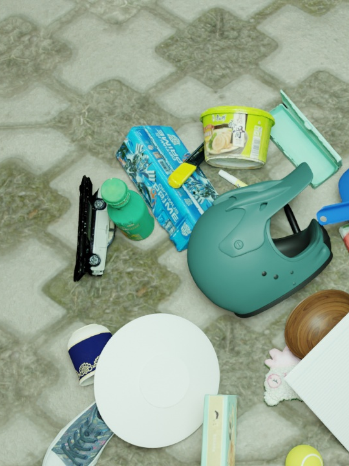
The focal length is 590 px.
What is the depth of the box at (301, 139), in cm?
116.9
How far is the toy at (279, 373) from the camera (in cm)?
108.1
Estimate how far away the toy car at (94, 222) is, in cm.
113.5
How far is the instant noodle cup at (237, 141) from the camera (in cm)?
114.7
